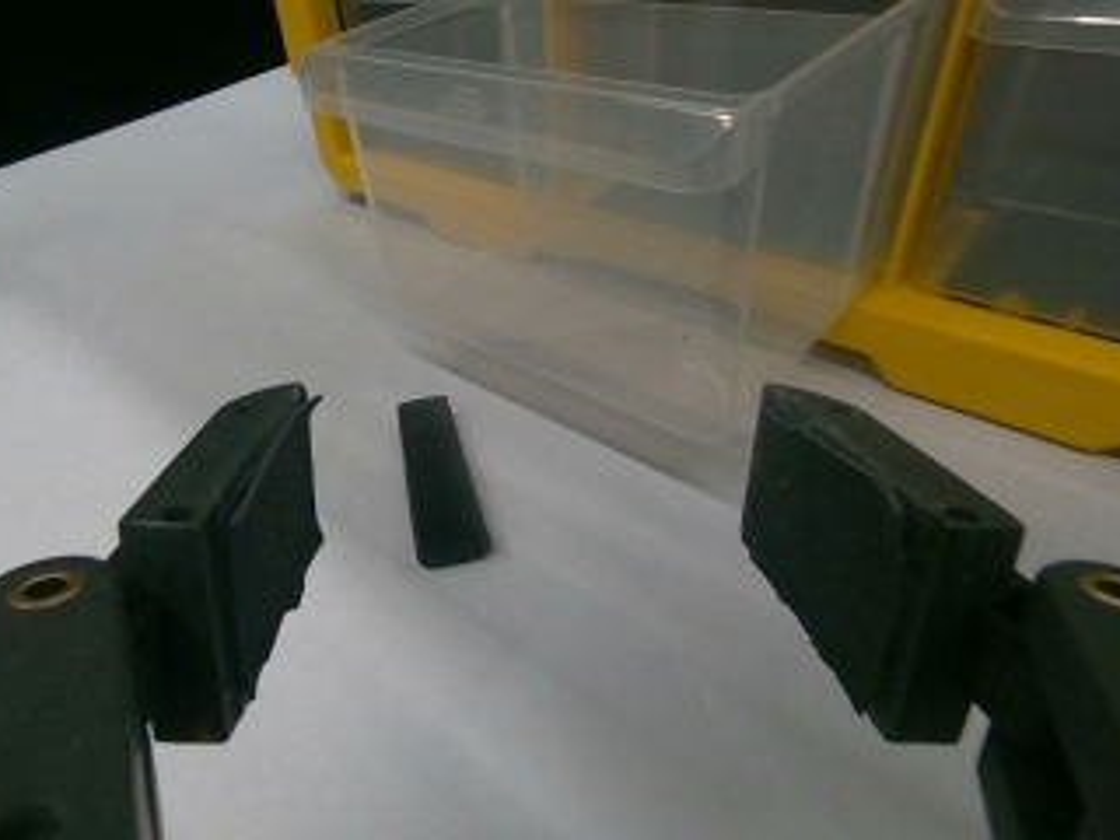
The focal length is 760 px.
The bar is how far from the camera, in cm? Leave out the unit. 20.1
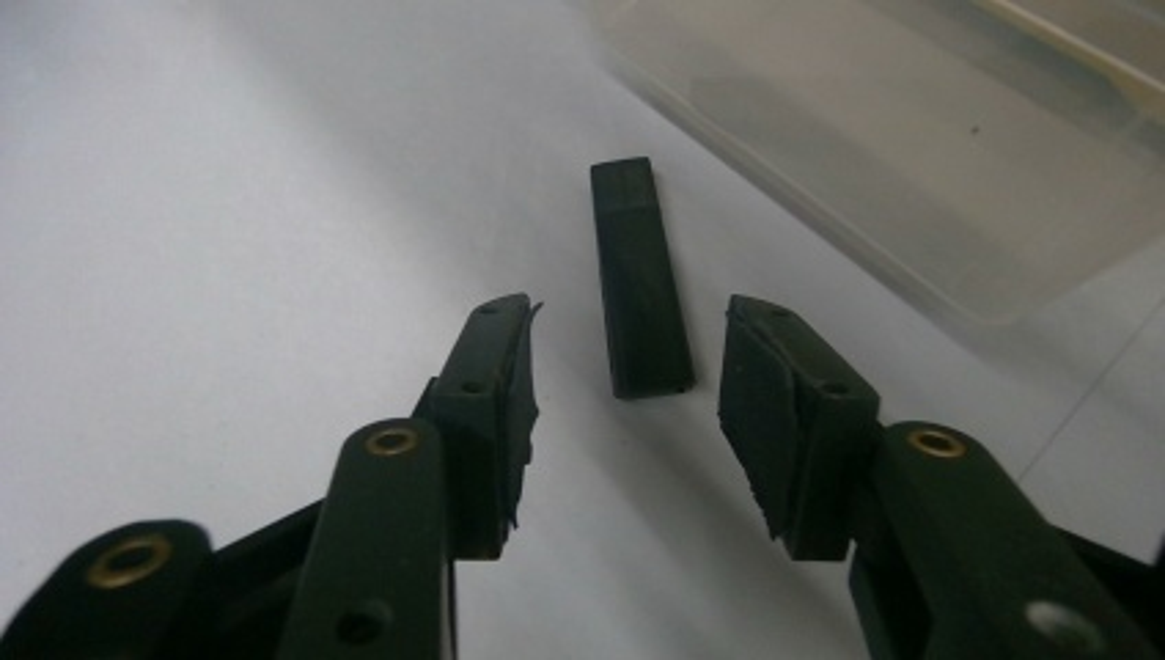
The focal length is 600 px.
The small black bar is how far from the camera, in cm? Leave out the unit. 14.0
